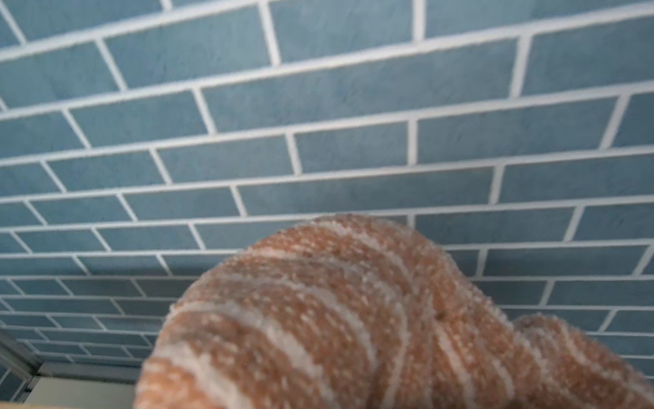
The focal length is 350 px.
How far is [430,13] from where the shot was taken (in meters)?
0.235

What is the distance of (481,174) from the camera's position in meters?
0.292

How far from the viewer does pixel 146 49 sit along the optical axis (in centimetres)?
26.0

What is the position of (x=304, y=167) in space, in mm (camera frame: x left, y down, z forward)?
(20, -28, 306)

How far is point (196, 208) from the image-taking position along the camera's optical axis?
1.130 feet

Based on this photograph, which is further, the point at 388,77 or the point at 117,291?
the point at 117,291

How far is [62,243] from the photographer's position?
39.8 centimetres

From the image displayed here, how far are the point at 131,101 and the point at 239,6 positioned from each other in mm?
115

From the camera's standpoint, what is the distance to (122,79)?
27.3cm

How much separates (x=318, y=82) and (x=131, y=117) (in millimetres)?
158

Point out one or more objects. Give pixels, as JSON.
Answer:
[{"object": "bunched tan-and-cream striped cloth", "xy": [390, 364]}]

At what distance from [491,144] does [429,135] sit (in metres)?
0.044

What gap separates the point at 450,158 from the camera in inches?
11.34

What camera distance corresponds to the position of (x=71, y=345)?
57.3 cm

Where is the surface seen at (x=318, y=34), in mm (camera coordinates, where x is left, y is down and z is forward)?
(7, -102, 248)

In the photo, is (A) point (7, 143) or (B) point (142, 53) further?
(A) point (7, 143)

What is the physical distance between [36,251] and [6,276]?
0.111 m
